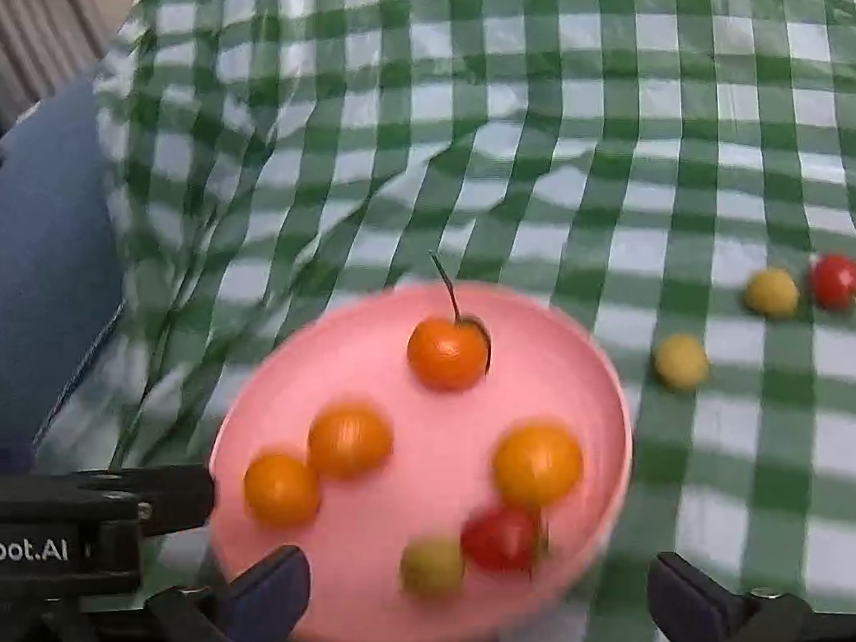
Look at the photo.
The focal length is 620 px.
The real-world width of the orange tomato at x=538, y=457 is close to 3.7 cm.
Between the pink plate at x=548, y=372 and the orange tomato at x=538, y=457, the one that comes first in depth is the orange tomato.
The yellow fruit at x=680, y=361 appears at a camera distance of 28.7 cm.
